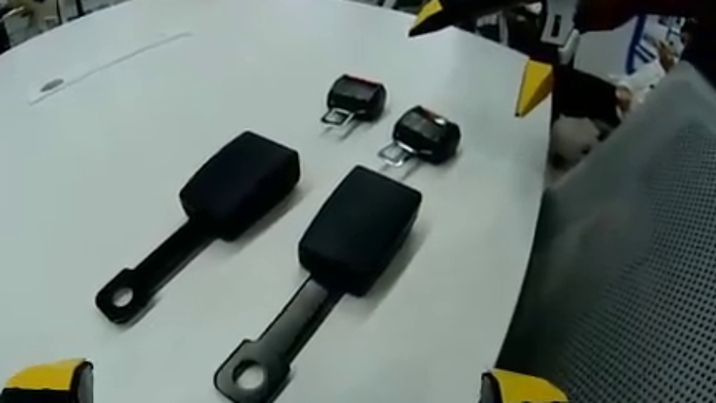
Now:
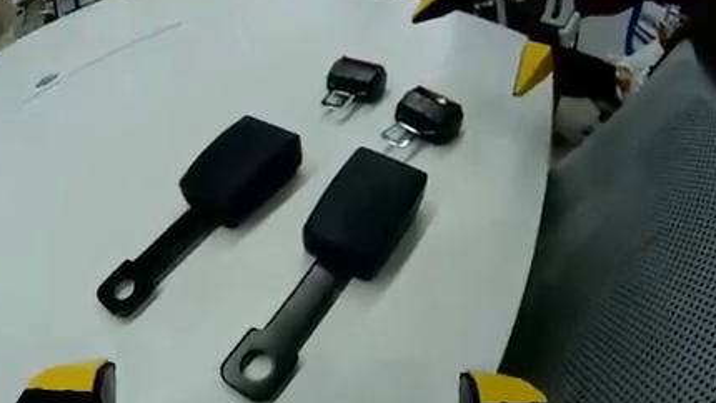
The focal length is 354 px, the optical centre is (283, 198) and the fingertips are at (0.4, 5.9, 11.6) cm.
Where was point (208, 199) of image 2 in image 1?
[207, 211]
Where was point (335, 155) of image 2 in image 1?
[332, 173]
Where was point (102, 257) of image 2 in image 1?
[101, 264]
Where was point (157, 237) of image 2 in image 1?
[156, 247]
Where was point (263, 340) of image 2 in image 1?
[256, 351]
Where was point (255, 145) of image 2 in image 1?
[255, 160]
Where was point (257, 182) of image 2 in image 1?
[255, 196]
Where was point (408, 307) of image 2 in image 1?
[401, 322]
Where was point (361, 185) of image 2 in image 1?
[357, 203]
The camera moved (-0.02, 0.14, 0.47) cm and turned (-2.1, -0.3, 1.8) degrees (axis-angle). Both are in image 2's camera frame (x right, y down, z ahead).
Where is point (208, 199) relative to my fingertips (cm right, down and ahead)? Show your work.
Same point in image 1: (207, 211)
Lens distortion: small
Corrected for the turn = (207, 211) rotated by (2.1, 0.3, -1.8) degrees = (209, 200)
Parallax in x = 209 - 208 = 1 px, too small to triangulate
Estimated depth ~ 20.6 cm
Right of the camera = (x - centre x) * depth / focal length = (208 - 283) * 20.6 / 354 = -4.4 cm
Down from the camera = (y - centre y) * depth / focal length = (199 - 198) * 20.6 / 354 = 0.1 cm
From the fingertips = (right, down, depth) - fingertips = (-4.4, 0.1, 20.6) - (0.4, 5.9, 11.6) = (-4.8, -5.8, 9.0) cm
Would the fingertips close on that exact spot? no
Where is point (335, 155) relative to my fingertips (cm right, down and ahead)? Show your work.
Same point in image 1: (332, 173)
Lens distortion: small
Corrected for the turn = (332, 173) rotated by (2.1, 0.3, -1.8) degrees = (333, 158)
Parallax in y = 158 - 155 = 3 px, too small to triangulate
Estimated depth ~ 25.9 cm
Right of the camera = (x - centre x) * depth / focal length = (335 - 283) * 25.9 / 354 = 3.8 cm
Down from the camera = (y - centre y) * depth / focal length = (155 - 198) * 25.9 / 354 = -3.1 cm
From the fingertips = (right, down, depth) - fingertips = (3.8, -3.1, 25.9) - (0.4, 5.9, 11.6) = (3.4, -9.0, 14.3) cm
Would the fingertips close on that exact spot? no
